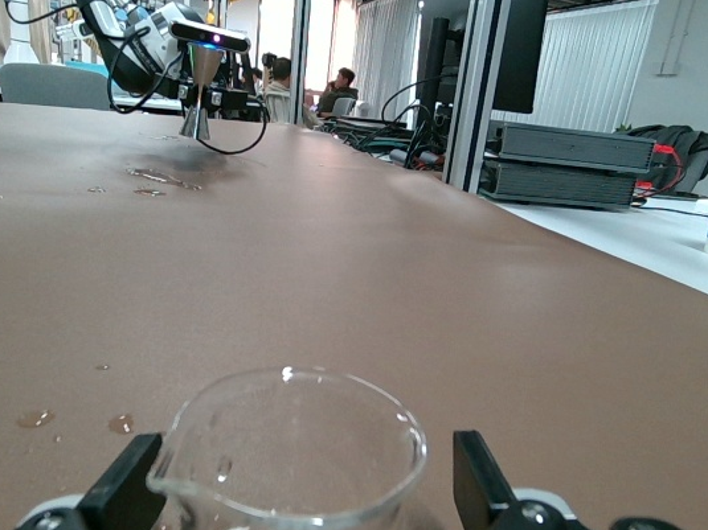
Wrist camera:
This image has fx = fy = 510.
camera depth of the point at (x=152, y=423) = 8 in
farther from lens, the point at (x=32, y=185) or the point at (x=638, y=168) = the point at (x=638, y=168)
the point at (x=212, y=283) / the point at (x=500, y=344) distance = 7 in
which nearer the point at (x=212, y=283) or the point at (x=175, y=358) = the point at (x=175, y=358)
